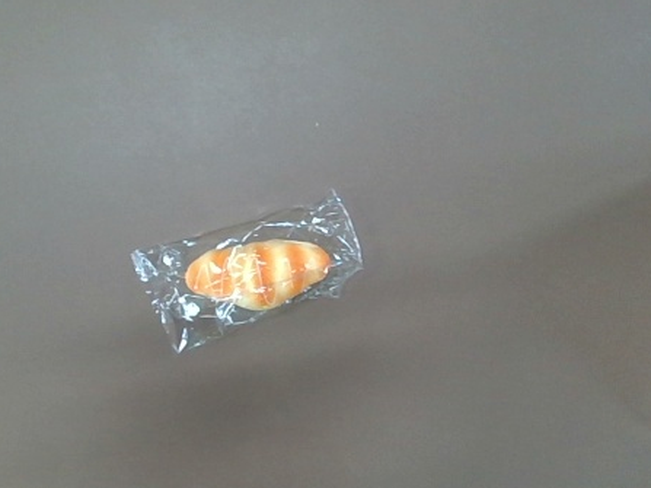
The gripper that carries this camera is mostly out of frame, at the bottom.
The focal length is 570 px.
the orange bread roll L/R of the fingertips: Right.
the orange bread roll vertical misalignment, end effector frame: 1.6 cm up.
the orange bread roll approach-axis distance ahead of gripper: 33.0 cm.
